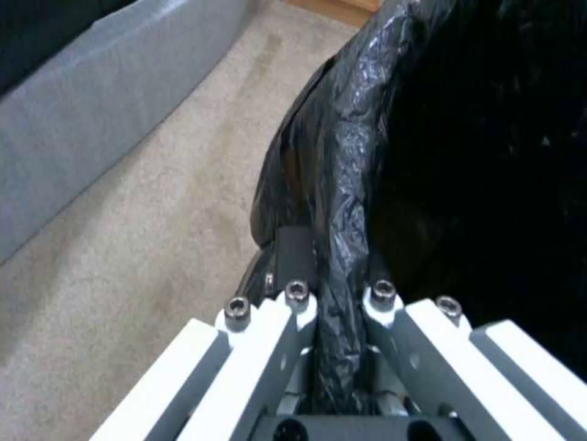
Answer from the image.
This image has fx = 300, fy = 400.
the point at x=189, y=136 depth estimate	66.1 cm
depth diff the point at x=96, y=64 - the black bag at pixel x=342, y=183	36.4 cm
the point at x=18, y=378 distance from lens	38.8 cm
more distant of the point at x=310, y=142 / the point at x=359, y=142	The point at x=310, y=142
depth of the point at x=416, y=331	7.8 cm
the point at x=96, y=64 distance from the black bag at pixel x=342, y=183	51.8 cm
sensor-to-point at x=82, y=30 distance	43.5 cm
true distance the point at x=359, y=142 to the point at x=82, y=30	50.6 cm
